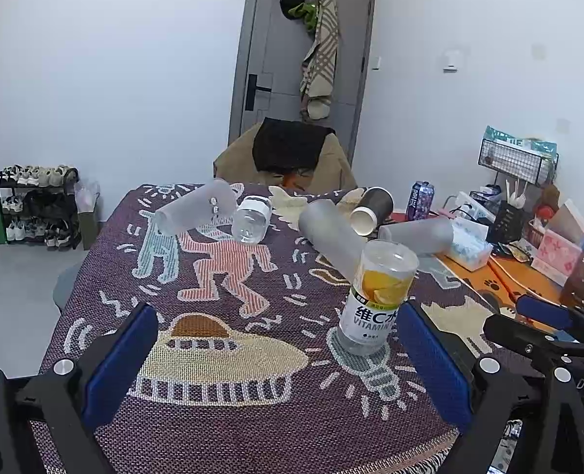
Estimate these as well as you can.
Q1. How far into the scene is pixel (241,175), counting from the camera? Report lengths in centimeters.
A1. Approx. 123.5 centimeters

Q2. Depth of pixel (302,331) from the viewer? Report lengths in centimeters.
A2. Approx. 36.2 centimeters

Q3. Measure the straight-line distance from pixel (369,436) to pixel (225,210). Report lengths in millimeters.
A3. Approx. 476 millimeters

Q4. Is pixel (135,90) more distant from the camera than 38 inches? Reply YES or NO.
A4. YES

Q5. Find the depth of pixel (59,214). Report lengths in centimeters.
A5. Approx. 148.3 centimeters

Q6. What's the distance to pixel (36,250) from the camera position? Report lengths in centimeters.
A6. Approx. 147.8 centimeters

